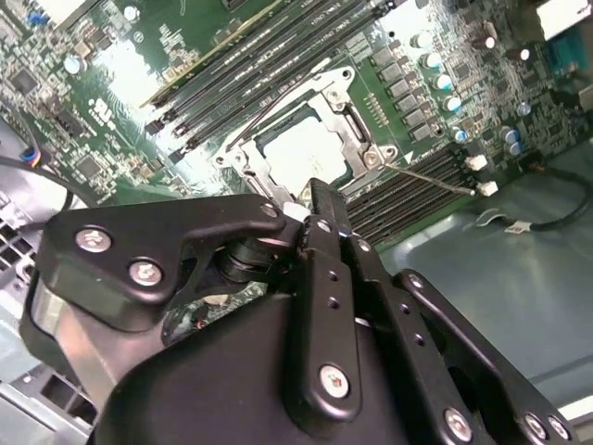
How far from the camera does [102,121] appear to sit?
0.230m

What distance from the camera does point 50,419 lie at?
228 millimetres

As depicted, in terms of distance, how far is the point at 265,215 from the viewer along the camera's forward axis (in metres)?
0.111

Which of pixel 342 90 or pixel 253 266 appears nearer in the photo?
pixel 253 266

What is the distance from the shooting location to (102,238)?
0.232 ft

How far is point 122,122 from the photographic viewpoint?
23.0 centimetres

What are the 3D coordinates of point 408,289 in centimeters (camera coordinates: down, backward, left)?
(2.2, -11.5, -3.5)

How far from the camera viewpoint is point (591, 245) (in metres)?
0.181

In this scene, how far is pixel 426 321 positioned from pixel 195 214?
0.242ft

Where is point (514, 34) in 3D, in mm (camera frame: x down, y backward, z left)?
(-108, -210, -127)

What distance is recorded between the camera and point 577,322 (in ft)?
0.499

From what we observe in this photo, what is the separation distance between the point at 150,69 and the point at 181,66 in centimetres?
1.9

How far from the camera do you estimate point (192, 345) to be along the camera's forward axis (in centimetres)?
6.5

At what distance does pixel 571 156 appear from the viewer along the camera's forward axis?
235mm

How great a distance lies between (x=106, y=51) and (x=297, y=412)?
0.753ft

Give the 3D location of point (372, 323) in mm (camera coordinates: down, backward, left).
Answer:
(26, -94, -20)

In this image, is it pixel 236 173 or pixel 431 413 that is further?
pixel 236 173

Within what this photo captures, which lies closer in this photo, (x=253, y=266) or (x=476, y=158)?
(x=253, y=266)

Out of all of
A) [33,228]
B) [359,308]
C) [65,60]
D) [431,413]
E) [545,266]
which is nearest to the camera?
[431,413]

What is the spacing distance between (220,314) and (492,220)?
212 mm

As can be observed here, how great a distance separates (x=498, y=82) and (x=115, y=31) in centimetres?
22.9

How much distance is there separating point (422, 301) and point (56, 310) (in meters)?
0.094

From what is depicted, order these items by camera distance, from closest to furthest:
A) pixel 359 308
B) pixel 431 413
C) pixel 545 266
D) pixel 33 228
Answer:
pixel 431 413
pixel 359 308
pixel 545 266
pixel 33 228
